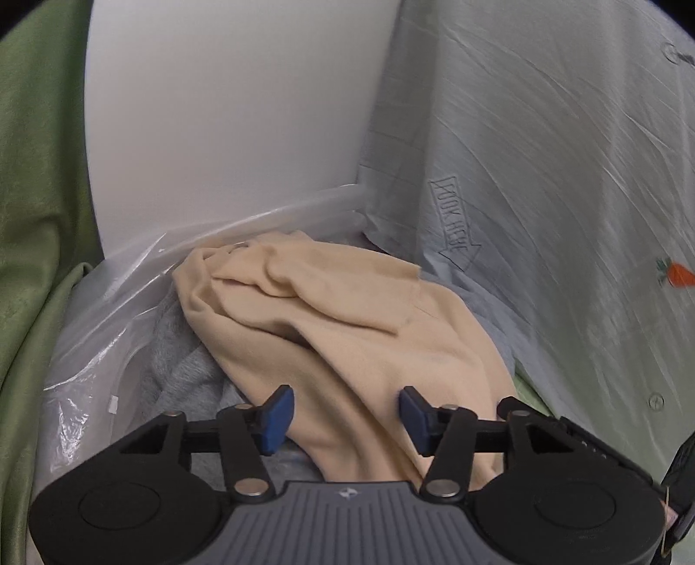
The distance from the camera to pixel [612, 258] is 28.5cm.
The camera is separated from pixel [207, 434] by 8.7cm.
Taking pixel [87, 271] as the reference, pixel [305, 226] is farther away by 16.4cm.
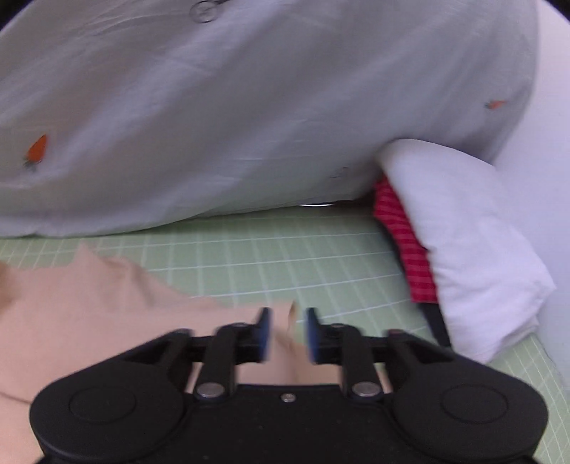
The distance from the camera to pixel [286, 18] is 18.6cm.
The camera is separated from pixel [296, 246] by 37.7cm.
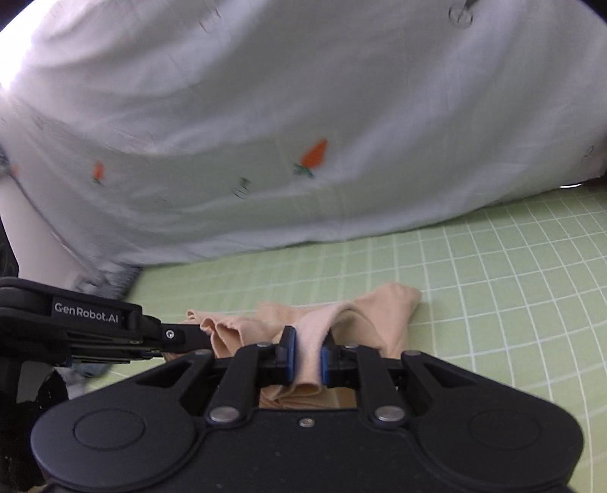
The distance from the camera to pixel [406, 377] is 7.9cm.
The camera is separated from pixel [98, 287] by 52.8cm.
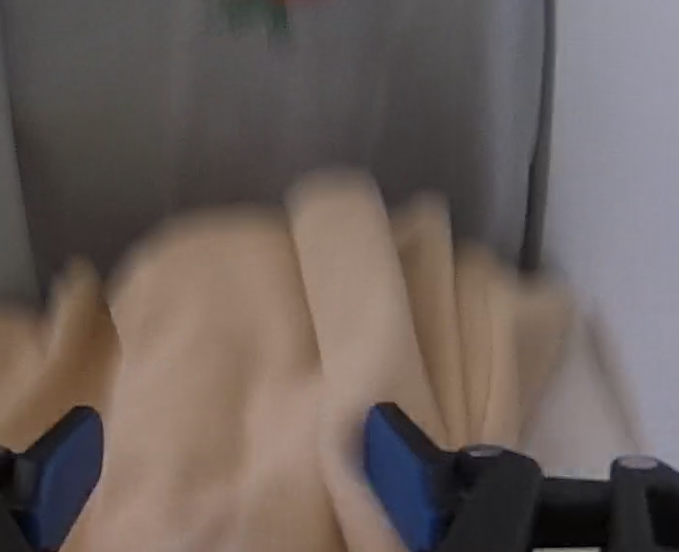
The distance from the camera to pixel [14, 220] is 24.7cm.
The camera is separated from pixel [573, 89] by 22.8cm.
